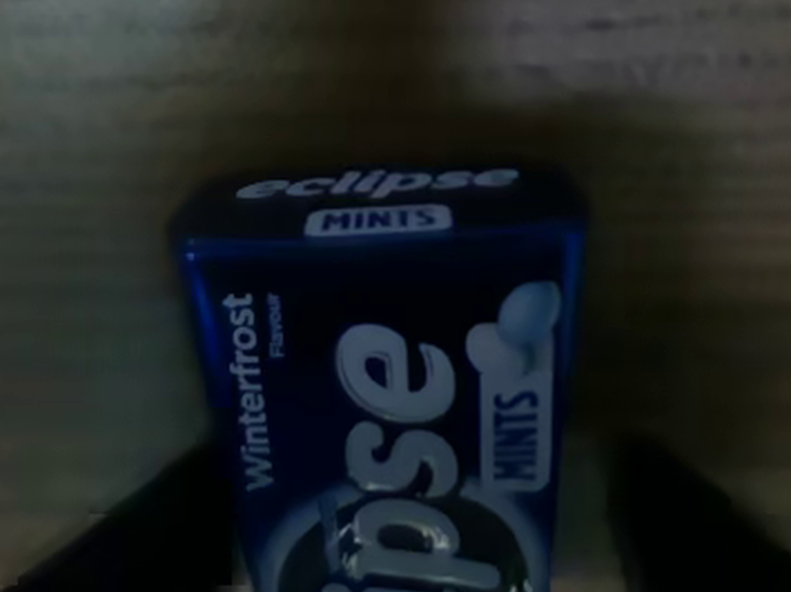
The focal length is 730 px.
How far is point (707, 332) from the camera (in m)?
0.092
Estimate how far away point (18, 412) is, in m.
0.093
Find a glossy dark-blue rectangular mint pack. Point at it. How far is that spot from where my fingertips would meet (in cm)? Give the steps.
Where the fingertips would meet: pixel (444, 433), depth ≈ 9.9 cm
Glossy dark-blue rectangular mint pack: pixel (384, 279), depth ≈ 6.5 cm
Forward = object depth - fingertip depth = 6.5 - 9.9 = -3.4 cm
Right of the fingertips ≈ -0.5 cm
Down from the fingertips ≈ -2.4 cm
Distance = √(forward² + right² + down²) = √((-3.4)² + (-0.5)² + (-2.4)²) = 4.2 cm
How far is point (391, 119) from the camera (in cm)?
8.3
